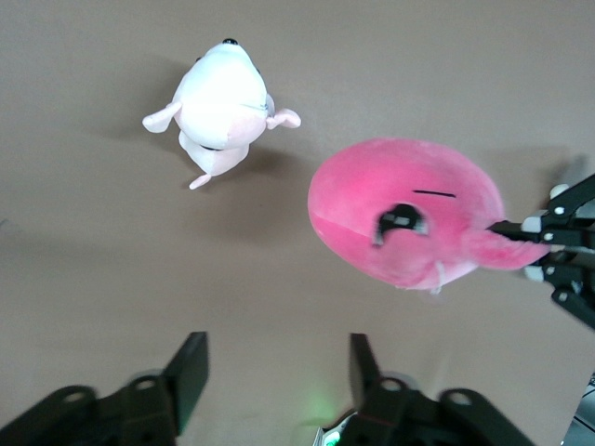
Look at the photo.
<question>please estimate depth for the spot at (264, 255)
Use centimeters.</question>
<answer>59.1</answer>
<question>Under 85 cm from the camera, the spot at (134, 72)?</question>
<answer>yes</answer>
<question>how much further back is the spot at (297, 322) compared to the spot at (310, 72)
Use centimeters.</question>
<answer>9.5</answer>
<question>Report the depth value at the toy at pixel (409, 218). Use centimeters.</question>
<answer>32.9</answer>
<question>Tell me if the spot at (39, 70) is nearer to the camera than 90 cm.</question>
<answer>yes</answer>
<question>Say whether the spot at (383, 350) sits closer to the lens than the spot at (427, 25) does.</question>
<answer>no</answer>
